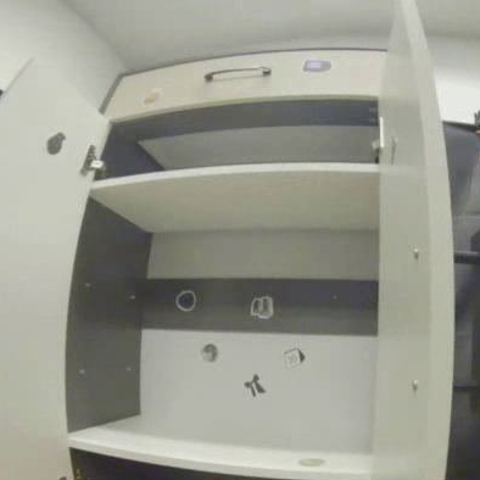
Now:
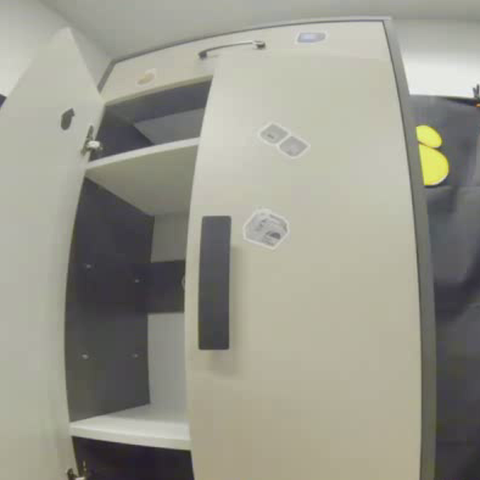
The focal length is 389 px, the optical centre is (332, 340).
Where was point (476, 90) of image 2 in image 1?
[477, 116]
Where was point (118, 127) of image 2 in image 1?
[123, 145]
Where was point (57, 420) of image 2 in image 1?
[56, 431]
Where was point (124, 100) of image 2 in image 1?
[129, 119]
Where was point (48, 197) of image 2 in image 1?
[52, 219]
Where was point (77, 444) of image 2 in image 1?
[73, 454]
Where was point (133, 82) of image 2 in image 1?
[138, 100]
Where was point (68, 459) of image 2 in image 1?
[64, 468]
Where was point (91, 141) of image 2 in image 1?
[94, 161]
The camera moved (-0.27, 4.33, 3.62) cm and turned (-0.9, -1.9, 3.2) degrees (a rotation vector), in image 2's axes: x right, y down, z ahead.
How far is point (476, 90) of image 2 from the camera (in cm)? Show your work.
Match in image 1: (477, 116)
Lens distortion: too large to triangulate
Estimated depth ~ 93.4 cm
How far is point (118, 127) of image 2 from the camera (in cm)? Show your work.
Match in image 1: (123, 145)
Lens distortion: too large to triangulate
Estimated depth ~ 52.6 cm
